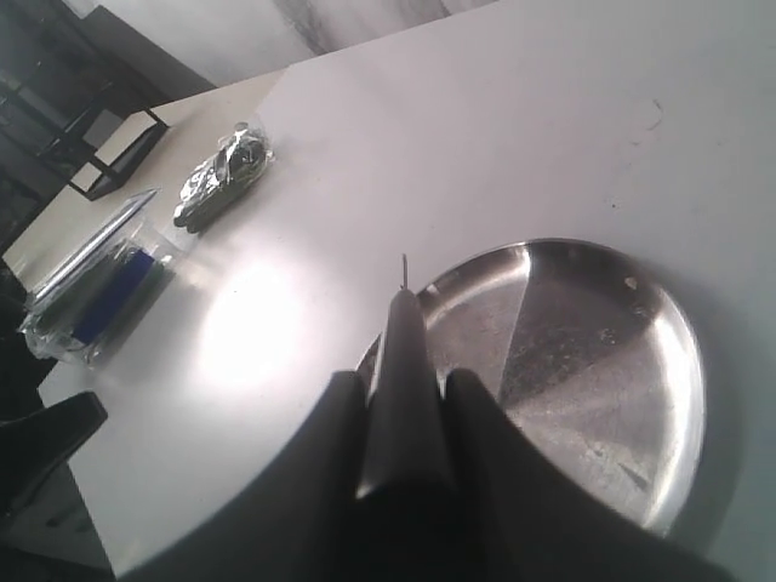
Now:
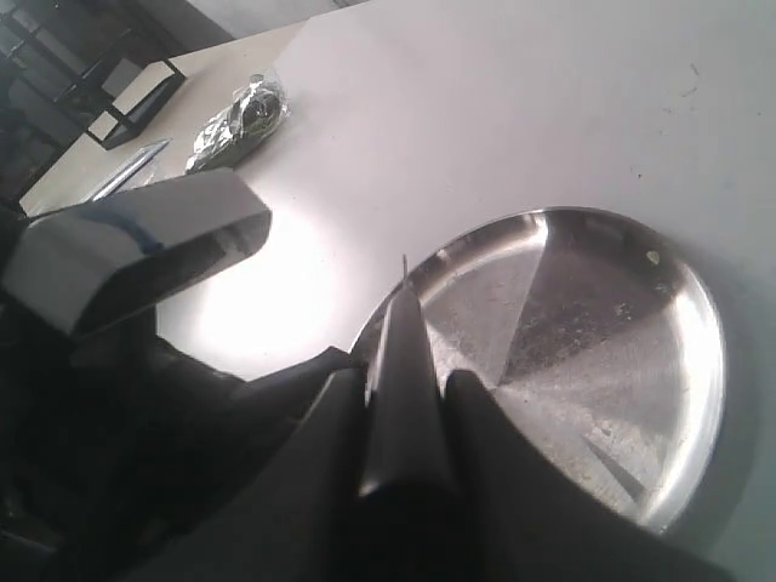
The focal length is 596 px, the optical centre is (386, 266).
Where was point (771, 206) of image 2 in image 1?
[737, 230]
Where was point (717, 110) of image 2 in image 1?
[680, 143]
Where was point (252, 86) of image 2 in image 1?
[237, 134]
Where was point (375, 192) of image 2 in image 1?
[362, 231]
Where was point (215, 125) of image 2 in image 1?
[201, 173]
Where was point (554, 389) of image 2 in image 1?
[547, 414]
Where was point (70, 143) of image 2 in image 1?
[53, 195]
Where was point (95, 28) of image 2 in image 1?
[76, 82]
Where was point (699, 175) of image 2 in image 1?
[668, 204]
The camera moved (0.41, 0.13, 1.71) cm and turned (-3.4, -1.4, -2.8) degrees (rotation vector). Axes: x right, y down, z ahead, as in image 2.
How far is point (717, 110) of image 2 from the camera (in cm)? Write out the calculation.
In image 1: (680, 143)
Lens distortion: small
Corrected for the turn = (680, 143) rotated by (3.4, 1.4, 2.8) degrees = (709, 119)
Shift in y = 119 - 110 = 9 px, too small to triangulate
Estimated depth: about 41.2 cm
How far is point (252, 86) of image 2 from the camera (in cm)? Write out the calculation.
In image 1: (237, 134)
Lens distortion: small
Corrected for the turn = (237, 134) rotated by (3.4, 1.4, 2.8) degrees = (258, 90)
Shift in x = 258 - 252 = 6 px, too small to triangulate
Estimated depth: about 94.7 cm
